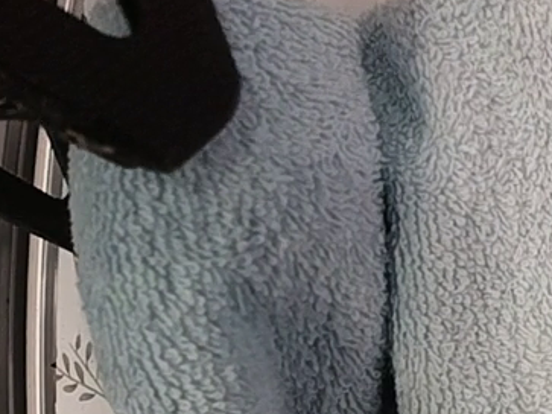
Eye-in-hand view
> What is the true 3D distance from point <20, 148> to point <545, 239>?
around 187mm
> What is the true 3D distance from point <376, 387> to point <120, 207>?
around 55mm
> What is the true 3D distance from point <187, 181> to point <236, 364>?
around 25mm
> Give me the depth of point <321, 184>.
around 78mm
> At what distance from the camera does point <545, 239> appear?
around 89mm
> So how far away from us is point <120, 207> in this picture?
around 68mm
> Give me the depth of point <376, 387>.
around 89mm
